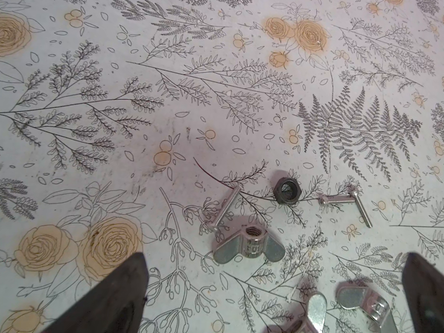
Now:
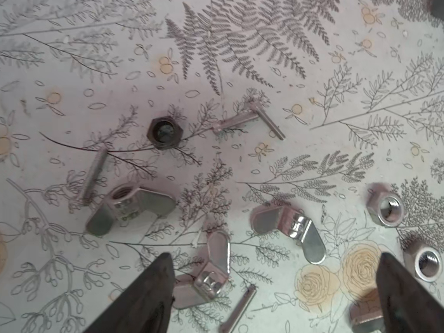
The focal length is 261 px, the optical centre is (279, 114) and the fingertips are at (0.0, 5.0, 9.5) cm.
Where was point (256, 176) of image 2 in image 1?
[345, 252]
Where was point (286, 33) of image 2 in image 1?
[380, 142]
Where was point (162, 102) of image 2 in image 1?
[286, 165]
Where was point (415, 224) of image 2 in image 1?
out of view
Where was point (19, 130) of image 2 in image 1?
[179, 151]
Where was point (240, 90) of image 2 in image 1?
[342, 175]
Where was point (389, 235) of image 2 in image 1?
out of view
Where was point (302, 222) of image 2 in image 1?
[384, 307]
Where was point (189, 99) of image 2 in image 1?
[305, 169]
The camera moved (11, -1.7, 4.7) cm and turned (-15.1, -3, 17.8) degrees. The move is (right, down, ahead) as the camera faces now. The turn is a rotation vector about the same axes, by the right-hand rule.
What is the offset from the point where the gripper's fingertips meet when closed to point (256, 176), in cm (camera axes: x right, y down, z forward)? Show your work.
In image 1: (345, 252)
Lens distortion: small
With the camera's turn undone = (345, 252) rotated by (15.1, 3, -17.8) degrees = (380, 150)
Parallax in x = 380 - 256 = 124 px
Pixels from centre = 380 - 279 = 101 px
Depth = (focal length * move right - pixels from centre * move ahead) / parallax = (261 * 11 - 101 * 4.7) / 124 = (2871 - 474.7) / 124 = 2396.3 / 124 = 19.3 cm
Right of the camera: about -1.7 cm
Down from the camera: about 4.3 cm
Offset = (right, down, depth) - fingertips = (-1.7, 4.3, 19.3) - (0.0, 5.0, 9.5) = (-1.7, -0.7, 9.8) cm
If I closed now, would that point be between the fingertips? no
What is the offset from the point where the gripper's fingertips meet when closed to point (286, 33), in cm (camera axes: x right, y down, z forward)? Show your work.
In image 1: (380, 142)
Lens distortion: small
With the camera's turn undone = (380, 142) rotated by (15.1, 3, -17.8) degrees = (391, 38)
Parallax in x = 391 - 286 = 105 px
Pixels from centre = 391 - 279 = 112 px
Depth = (focal length * move right - pixels from centre * move ahead) / parallax = (261 * 11 - 112 * 4.7) / 105 = (2871 - 526.4) / 105 = 2344.6 / 105 = 22.3 cm
Right of the camera: about 0.6 cm
Down from the camera: about -6.4 cm
Offset = (right, down, depth) - fingertips = (0.6, -6.4, 22.3) - (0.0, 5.0, 9.5) = (0.6, -11.4, 12.8) cm
If I closed now, would that point be between the fingertips? no
